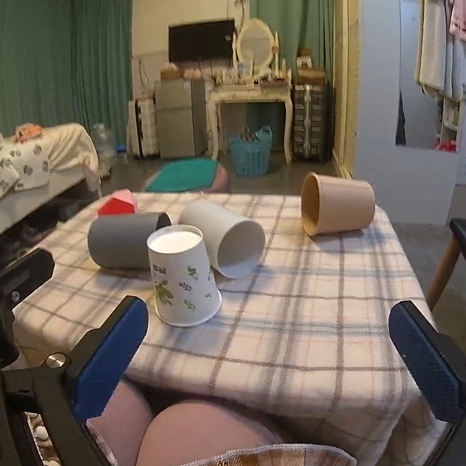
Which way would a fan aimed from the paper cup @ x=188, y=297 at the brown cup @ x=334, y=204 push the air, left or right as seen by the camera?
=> right
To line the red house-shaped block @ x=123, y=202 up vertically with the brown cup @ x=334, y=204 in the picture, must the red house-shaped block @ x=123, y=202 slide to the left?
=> no
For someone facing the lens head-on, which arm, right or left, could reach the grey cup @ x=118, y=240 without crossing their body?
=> right
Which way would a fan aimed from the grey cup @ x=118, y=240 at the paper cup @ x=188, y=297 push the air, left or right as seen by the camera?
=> right
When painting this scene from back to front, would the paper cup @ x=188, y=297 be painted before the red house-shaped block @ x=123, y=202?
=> no
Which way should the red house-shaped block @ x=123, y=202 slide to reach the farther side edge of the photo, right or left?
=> right
